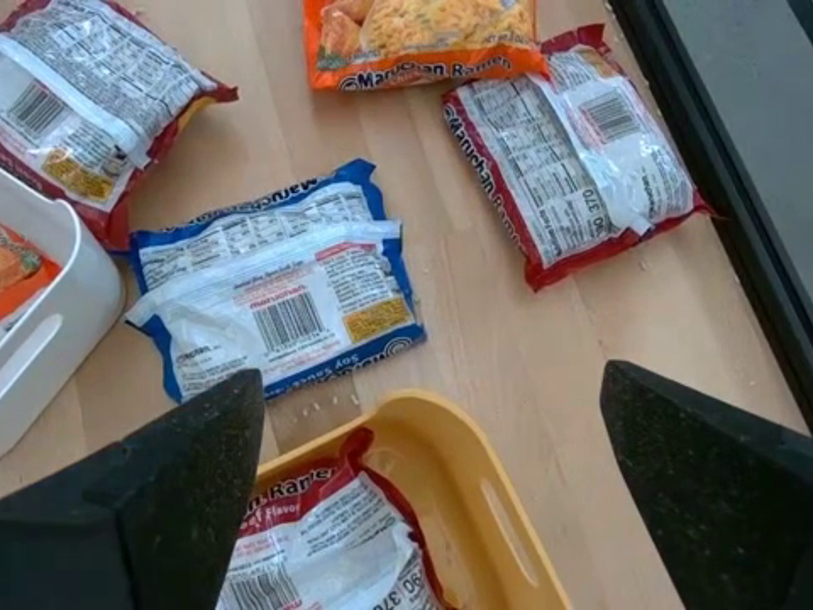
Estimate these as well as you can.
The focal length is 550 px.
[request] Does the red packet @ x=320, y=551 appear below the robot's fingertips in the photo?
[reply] Yes.
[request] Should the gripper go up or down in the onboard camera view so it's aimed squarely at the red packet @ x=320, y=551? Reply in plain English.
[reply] That's a move down.
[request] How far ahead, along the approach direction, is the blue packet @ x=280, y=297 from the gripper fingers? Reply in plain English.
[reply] Around 16.2 centimeters forward.
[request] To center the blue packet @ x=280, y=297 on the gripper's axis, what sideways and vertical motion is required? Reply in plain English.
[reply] The in-plane displacement from the gripper axis to the blue packet @ x=280, y=297 amounts to 5.9 centimeters left and 3.8 centimeters down.
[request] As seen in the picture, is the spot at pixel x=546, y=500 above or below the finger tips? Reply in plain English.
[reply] The spot at pixel x=546, y=500 appears below the finger tips in the picture.
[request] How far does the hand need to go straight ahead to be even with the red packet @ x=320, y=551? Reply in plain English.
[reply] Close to 8.6 centimeters.
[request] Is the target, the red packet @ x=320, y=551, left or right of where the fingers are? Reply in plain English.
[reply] Left, that's it.
